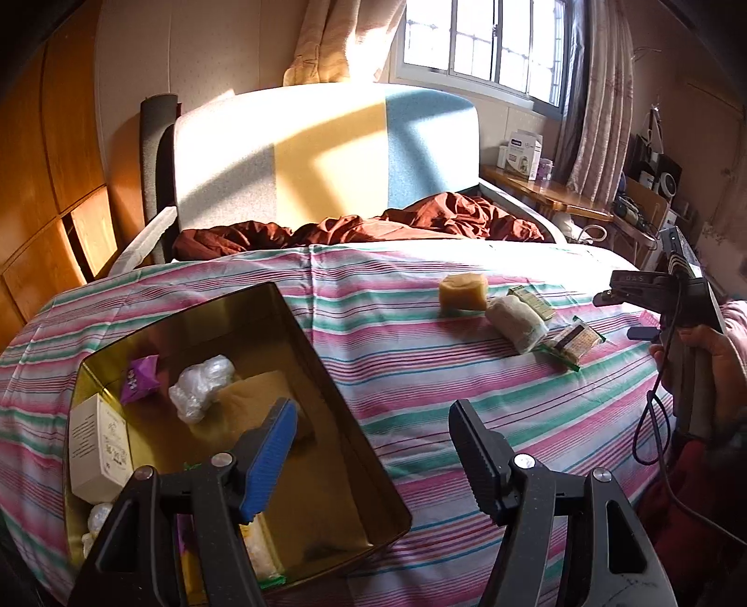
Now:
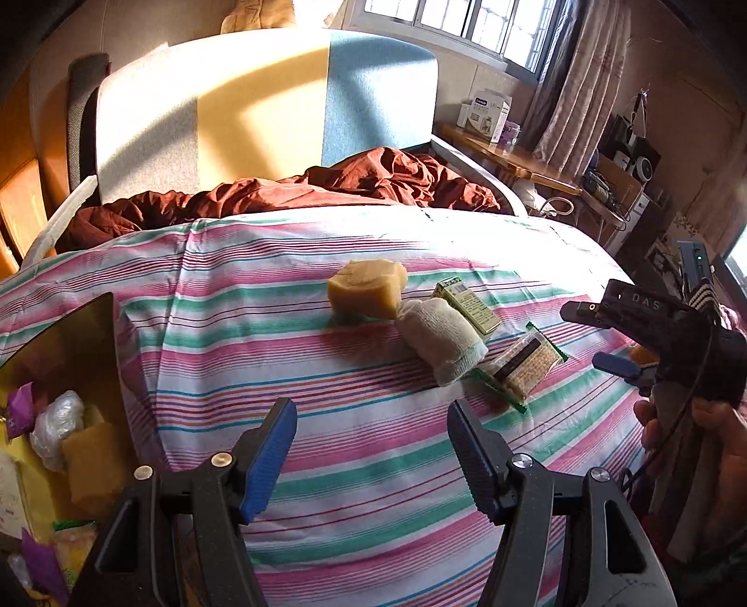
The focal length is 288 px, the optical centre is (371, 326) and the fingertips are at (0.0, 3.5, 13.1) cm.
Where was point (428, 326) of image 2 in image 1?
[510, 311]
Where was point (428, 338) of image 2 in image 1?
[510, 319]
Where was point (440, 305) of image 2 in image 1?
[515, 299]
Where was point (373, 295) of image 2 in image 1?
[470, 293]
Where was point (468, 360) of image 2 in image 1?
[537, 333]
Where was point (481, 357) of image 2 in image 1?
[544, 334]
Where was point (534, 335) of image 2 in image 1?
[579, 323]
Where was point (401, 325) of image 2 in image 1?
[491, 313]
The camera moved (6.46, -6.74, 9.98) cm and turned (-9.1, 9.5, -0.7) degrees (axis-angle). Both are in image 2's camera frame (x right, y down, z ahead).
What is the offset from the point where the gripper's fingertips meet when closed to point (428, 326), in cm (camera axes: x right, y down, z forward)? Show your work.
Match in image 1: (510, 311)
Lens distortion: small
Without the rotation = (510, 311) rotated by (9.1, -9.5, 0.7) degrees = (457, 268)
Shift in y = 268 - 326 = -58 px
Pixels from centre = 268 - 326 = -58 px
Depth = (focal length * move down - pixels from centre * move ahead) / shift = (288 * (-6.74) - (-58) * 9.98) / (-58) = (-1941.12 - (-578.84)) / (-58) = -1362.28 / (-58) = 23.5 cm
Right of the camera = (x - centre x) * depth / focal length = (428 - 371) * 23.5 / 288 = 4.7 cm
Down from the camera = (y - centre y) * depth / focal length = (326 - 326) * 23.5 / 288 = 0.0 cm
Offset = (right, down, depth) - fingertips = (4.7, 0.0, 23.5) - (0.0, 3.5, 13.1) = (4.7, -3.5, 10.4) cm
If I closed now, would that point be between the fingertips? no
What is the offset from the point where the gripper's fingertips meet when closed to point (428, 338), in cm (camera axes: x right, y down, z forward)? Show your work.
Match in image 1: (510, 319)
Lens distortion: small
Without the rotation = (510, 319) rotated by (9.1, -9.5, 0.7) degrees = (457, 276)
Shift in y = 276 - 338 = -62 px
Pixels from centre = 276 - 326 = -50 px
Depth = (focal length * move down - pixels from centre * move ahead) / shift = (288 * (-6.74) - (-50) * 9.98) / (-62) = (-1941.12 - (-499)) / (-62) = -1442.12 / (-62) = 23.3 cm
Right of the camera = (x - centre x) * depth / focal length = (428 - 371) * 23.3 / 288 = 4.6 cm
Down from the camera = (y - centre y) * depth / focal length = (338 - 326) * 23.3 / 288 = 1.0 cm
Offset = (right, down, depth) - fingertips = (4.6, 1.0, 23.3) - (0.0, 3.5, 13.1) = (4.6, -2.5, 10.2) cm
If I closed now, would that point be between the fingertips? no
